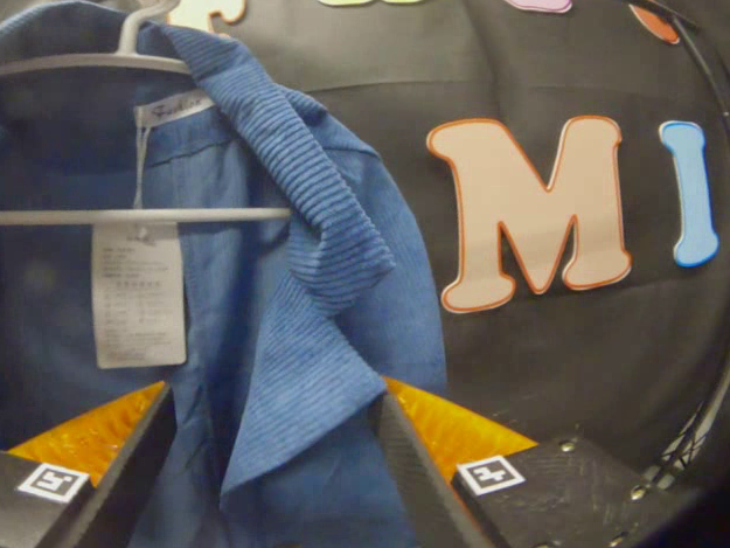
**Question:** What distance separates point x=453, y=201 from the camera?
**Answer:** 52.9 cm

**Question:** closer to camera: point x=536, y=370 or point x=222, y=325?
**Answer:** point x=222, y=325

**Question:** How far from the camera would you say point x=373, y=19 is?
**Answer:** 52.3 cm

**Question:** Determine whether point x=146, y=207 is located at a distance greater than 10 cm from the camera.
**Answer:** yes

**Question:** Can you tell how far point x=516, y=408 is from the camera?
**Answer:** 55.7 cm

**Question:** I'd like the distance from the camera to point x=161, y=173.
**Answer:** 16.4 cm

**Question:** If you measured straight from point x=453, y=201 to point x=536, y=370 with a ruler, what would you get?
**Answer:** 33.7 cm

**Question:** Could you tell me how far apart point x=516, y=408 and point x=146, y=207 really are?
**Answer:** 61.9 cm

